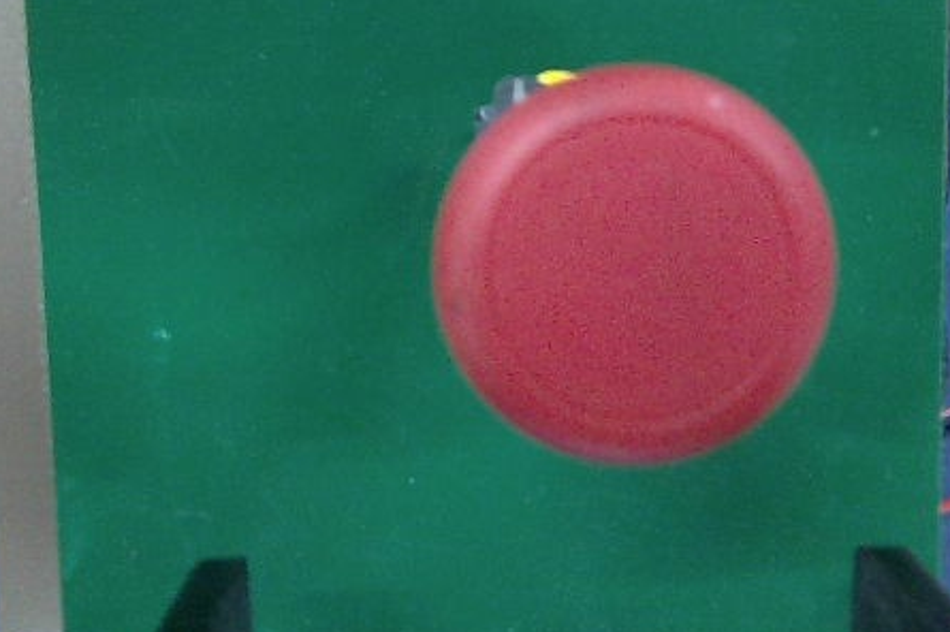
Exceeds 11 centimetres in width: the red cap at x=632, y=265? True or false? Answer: false
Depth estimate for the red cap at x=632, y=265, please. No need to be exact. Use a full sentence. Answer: The estimated depth of the red cap at x=632, y=265 from the camera is 15 centimetres.
